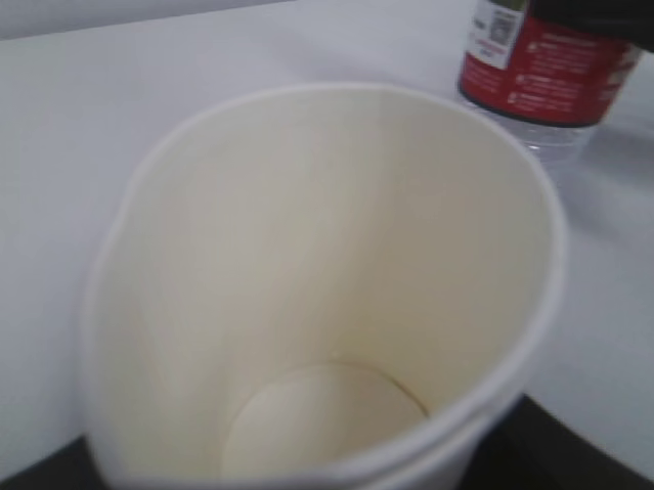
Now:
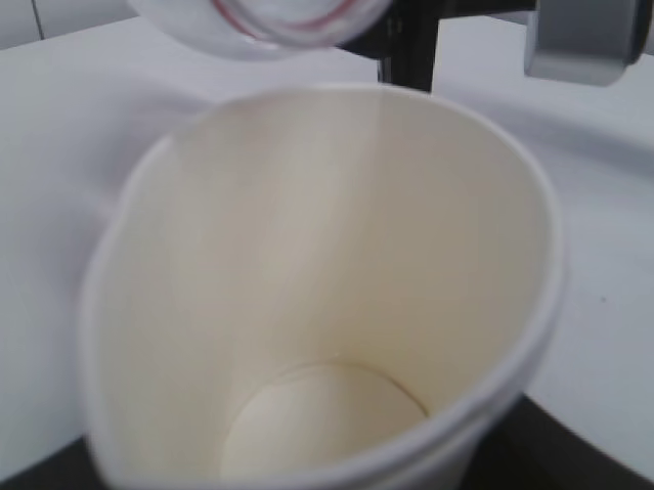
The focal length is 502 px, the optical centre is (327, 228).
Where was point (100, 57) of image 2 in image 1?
[369, 18]
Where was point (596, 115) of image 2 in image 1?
out of view
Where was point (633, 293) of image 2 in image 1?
out of view
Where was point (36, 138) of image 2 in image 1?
[333, 76]
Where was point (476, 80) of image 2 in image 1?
out of view
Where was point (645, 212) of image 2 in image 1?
out of view
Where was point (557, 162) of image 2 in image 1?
out of view
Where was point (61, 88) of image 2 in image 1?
[343, 39]
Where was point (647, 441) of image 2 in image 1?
out of view
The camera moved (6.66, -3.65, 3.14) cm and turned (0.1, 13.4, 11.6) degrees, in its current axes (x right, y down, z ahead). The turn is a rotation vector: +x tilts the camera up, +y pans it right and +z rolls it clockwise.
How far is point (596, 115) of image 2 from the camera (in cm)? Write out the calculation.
In image 1: out of view, so can't triangulate
Depth by eye ~ 34.5 cm
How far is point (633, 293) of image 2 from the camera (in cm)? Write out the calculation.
In image 1: out of view, so can't triangulate
Depth by eye ~ 20.6 cm
